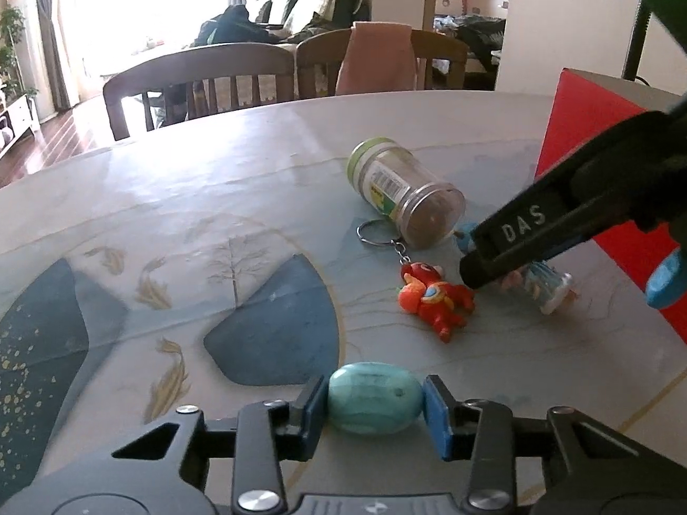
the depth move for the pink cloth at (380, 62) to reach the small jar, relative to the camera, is closer
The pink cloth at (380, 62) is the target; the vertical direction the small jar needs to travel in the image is up.
